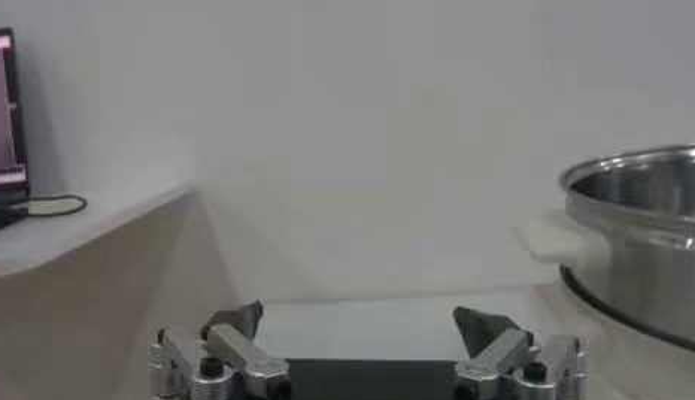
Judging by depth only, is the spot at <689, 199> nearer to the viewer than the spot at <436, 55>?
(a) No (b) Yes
(b)
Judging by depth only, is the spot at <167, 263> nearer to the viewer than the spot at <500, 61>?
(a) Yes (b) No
(b)
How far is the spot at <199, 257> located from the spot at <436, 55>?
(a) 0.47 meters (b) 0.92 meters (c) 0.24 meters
(a)
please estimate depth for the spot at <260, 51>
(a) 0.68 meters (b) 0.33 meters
(a)
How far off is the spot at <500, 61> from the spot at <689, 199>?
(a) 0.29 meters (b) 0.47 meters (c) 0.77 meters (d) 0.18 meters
(a)
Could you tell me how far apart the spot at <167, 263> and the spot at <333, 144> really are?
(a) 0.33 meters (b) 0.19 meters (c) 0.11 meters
(a)
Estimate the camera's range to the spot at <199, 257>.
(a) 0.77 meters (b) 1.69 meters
(a)
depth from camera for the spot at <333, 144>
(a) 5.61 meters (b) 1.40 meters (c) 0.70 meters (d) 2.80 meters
(c)
